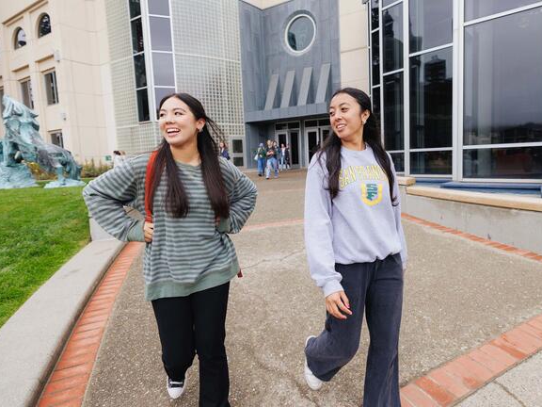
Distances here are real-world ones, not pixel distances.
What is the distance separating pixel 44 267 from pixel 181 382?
3.63 m

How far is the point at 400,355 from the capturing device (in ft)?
8.91

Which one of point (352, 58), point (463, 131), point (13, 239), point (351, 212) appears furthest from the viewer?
point (352, 58)

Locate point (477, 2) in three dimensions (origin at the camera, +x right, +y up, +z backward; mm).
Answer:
(3885, 3776, -6911)

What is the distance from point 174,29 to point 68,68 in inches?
272

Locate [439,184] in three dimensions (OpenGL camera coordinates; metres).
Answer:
(3.55, 0.41, -7.77)

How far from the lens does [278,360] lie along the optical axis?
278 centimetres

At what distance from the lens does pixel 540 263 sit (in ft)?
14.4

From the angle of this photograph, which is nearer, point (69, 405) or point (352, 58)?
point (69, 405)

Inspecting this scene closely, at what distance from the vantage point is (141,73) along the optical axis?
830 inches

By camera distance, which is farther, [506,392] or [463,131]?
[463,131]

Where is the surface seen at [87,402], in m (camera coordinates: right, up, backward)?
(-1.13, -1.23, -2.44)

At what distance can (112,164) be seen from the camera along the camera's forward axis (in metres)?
22.6

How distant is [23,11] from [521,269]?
30.9 meters

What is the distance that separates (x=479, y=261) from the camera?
4589 millimetres

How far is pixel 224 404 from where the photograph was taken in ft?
7.11

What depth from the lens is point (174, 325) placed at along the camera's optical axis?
210 centimetres

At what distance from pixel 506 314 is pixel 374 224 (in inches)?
86.9

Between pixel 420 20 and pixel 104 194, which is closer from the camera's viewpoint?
pixel 104 194

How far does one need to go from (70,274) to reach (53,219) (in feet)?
10.9

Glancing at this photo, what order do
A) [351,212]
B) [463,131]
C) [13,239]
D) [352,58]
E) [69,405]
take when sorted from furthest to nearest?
[352,58], [463,131], [13,239], [69,405], [351,212]

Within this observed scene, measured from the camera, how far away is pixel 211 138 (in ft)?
7.45

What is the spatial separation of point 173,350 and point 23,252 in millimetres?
4586
